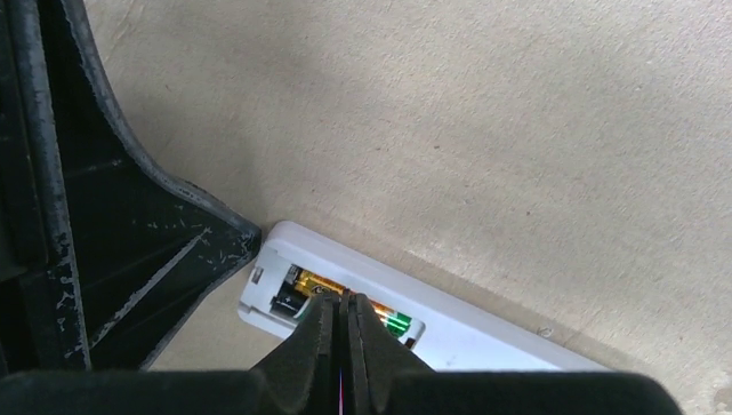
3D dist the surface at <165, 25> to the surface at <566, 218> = 6 inches
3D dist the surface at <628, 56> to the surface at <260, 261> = 5 inches
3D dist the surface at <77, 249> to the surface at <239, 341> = 4 inches
